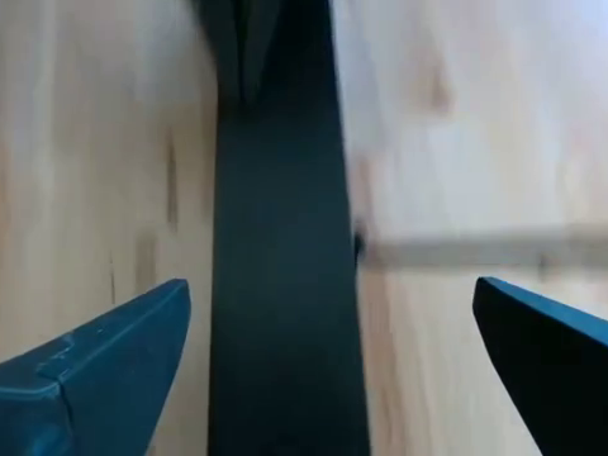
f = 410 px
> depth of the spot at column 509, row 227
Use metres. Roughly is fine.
Roughly 0.22 m from the viewpoint.
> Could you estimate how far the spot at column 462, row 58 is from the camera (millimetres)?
Looks like 247 mm.
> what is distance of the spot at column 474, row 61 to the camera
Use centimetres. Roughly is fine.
Estimated at 25 cm.
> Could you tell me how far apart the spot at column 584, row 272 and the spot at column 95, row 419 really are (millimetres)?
The distance is about 231 mm.
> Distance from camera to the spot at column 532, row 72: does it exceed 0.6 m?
no
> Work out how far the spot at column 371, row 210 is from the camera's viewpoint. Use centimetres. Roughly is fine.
Around 21 cm.
